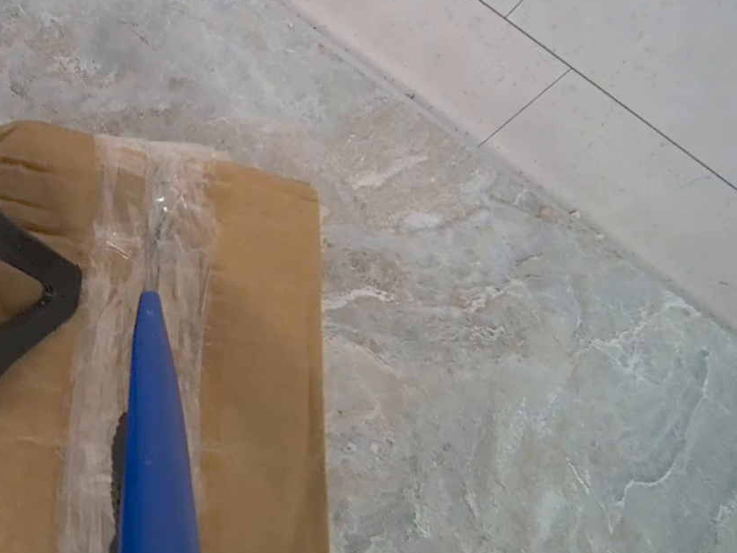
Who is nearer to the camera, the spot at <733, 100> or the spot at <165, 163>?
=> the spot at <165, 163>
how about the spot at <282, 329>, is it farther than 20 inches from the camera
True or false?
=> false
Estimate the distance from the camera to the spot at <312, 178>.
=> 18.0 inches
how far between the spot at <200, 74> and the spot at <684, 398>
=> 17.4 inches
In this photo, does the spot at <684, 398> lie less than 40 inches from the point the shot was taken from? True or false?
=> true
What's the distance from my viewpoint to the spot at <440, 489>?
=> 16.7 inches
